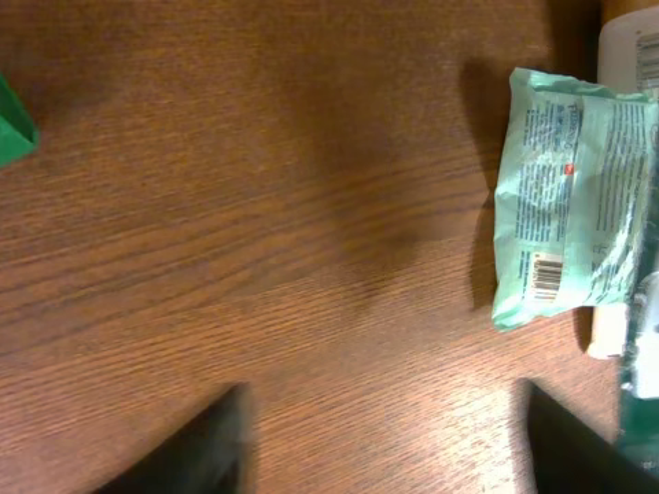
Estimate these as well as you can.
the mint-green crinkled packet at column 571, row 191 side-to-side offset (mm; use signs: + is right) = +90
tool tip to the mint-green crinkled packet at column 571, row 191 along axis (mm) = 133
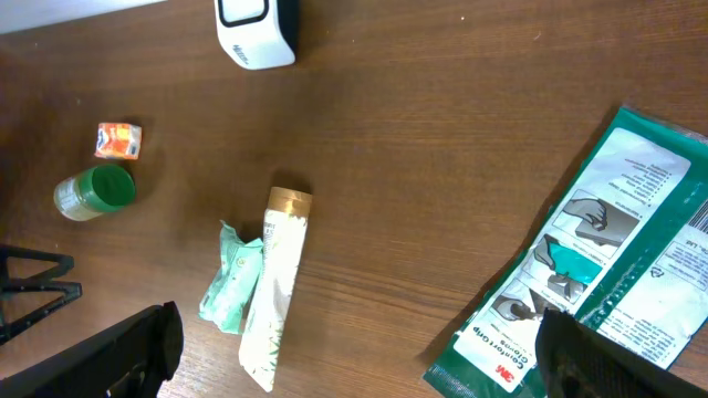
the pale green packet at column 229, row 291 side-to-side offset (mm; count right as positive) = -136
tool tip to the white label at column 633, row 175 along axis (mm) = 213
